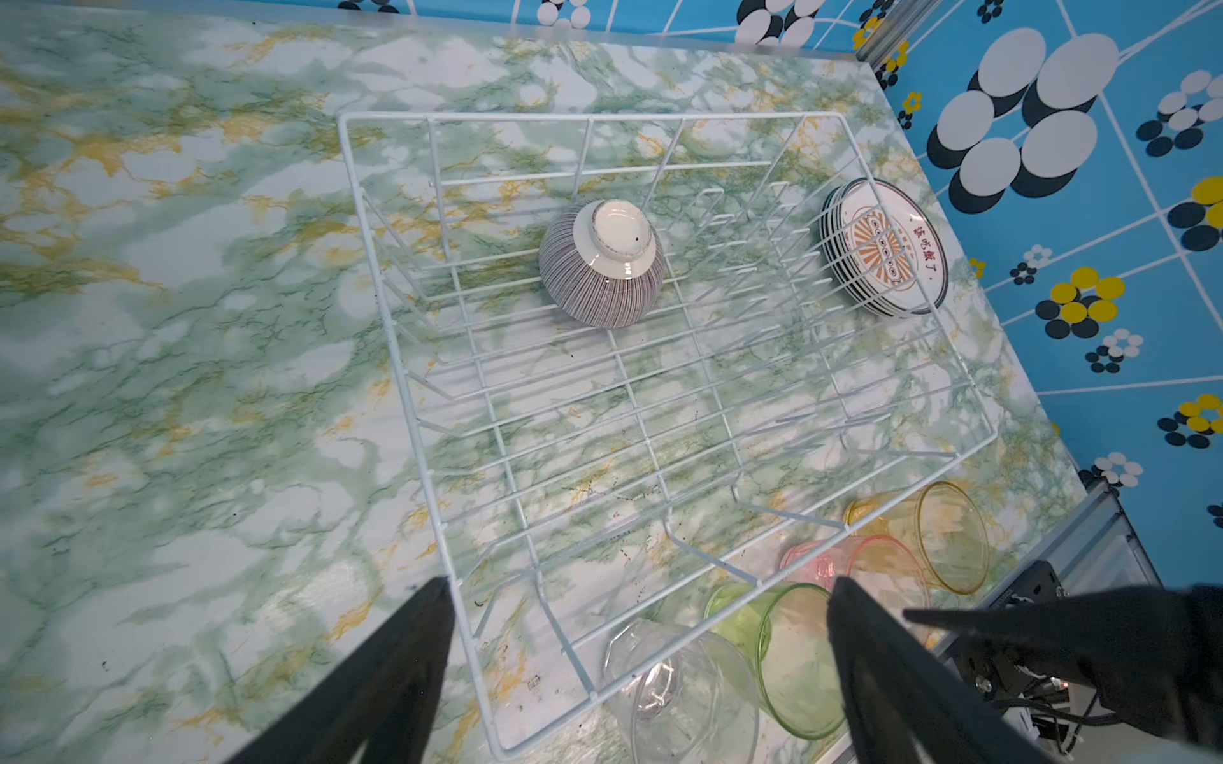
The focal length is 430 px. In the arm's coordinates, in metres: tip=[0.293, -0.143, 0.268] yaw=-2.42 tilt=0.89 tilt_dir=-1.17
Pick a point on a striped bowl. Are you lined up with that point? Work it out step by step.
Striped bowl: at (600, 250)
Going straight down, the gripper lands at: (508, 552)
Offset right in the picture: about 0.040 m
Offset up in the picture: about 0.202 m
Picture right, in the arm's axes = (cos(yaw), sin(yaw)) = (cos(-2.42), sin(-2.42)) = (-0.751, -0.661)
Picture up, in the arm's axes = (-sin(yaw), cos(yaw)) = (0.661, -0.751)
Move = offset right * picture right + offset up * picture up = 0.040 * (-0.751, -0.661) + 0.202 * (0.661, -0.751) = (0.103, -0.178) m
Target = tip + move = (0.293, -0.143) + (0.103, -0.178) = (0.396, -0.321) m
Distance to move = sqrt(0.103^2 + (-0.178)^2) = 0.206 m
Lined up (within 0.02 m)? 0.206 >= 0.02, so no
